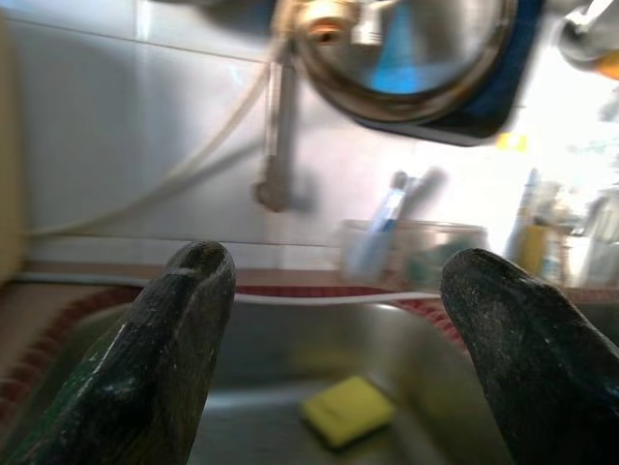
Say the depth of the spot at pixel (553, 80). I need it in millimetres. The camera is 603 mm from the spot at pixel (553, 80).
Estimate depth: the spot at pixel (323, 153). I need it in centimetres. About 53 cm from the camera.
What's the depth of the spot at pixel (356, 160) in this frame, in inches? Looks like 22 in.
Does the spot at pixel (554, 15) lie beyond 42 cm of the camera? Yes.
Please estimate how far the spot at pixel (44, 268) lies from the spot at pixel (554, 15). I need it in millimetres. Around 765 mm, point to point.
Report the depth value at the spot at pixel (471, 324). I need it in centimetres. Depth: 9 cm.
